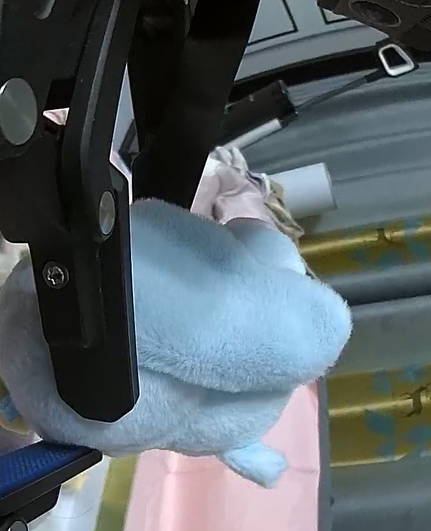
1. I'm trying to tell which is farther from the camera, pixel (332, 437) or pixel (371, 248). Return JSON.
{"answer": "pixel (371, 248)"}
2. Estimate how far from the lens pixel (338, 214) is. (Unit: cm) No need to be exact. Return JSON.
{"answer_cm": 131}
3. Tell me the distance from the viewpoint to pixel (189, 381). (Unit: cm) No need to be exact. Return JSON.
{"answer_cm": 10}
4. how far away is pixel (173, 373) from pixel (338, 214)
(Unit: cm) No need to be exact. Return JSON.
{"answer_cm": 131}
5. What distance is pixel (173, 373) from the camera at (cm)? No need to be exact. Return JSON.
{"answer_cm": 9}
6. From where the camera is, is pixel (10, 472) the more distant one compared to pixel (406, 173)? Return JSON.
{"answer": false}
